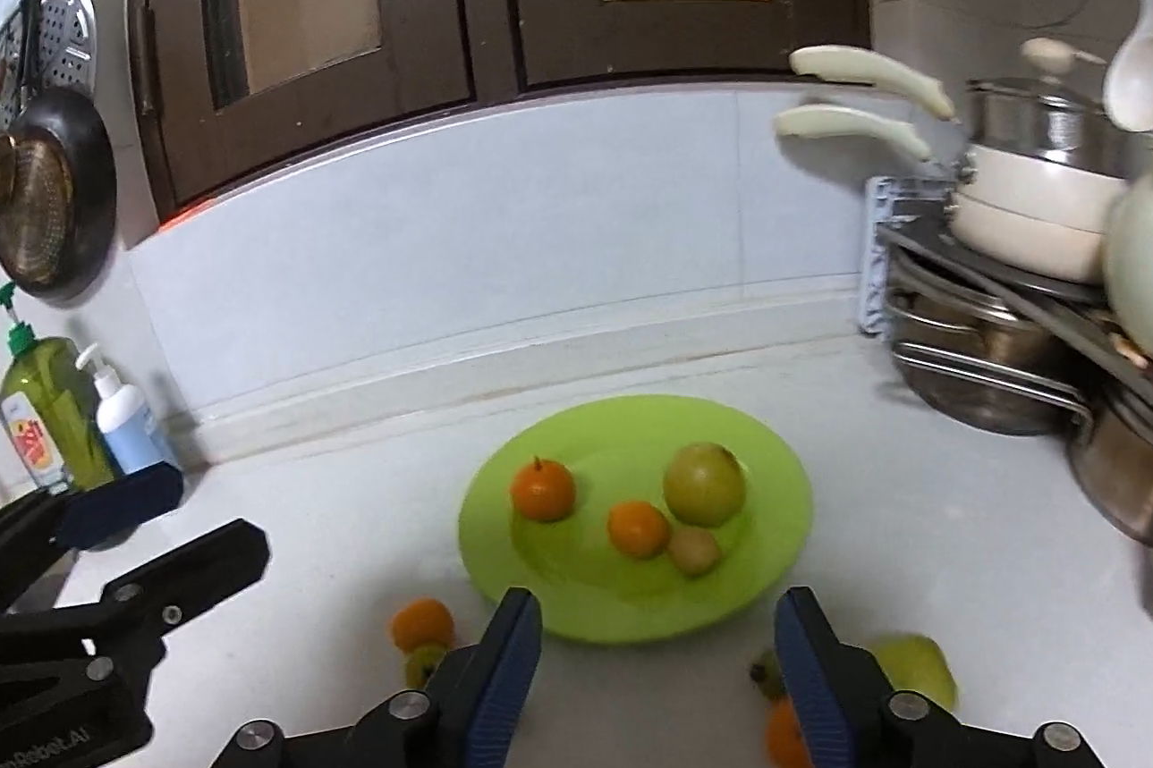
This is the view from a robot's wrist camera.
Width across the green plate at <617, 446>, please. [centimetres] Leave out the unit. 21.5
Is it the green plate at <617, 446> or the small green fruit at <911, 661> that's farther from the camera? green plate
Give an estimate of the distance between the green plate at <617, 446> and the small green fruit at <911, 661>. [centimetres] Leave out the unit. 25.8
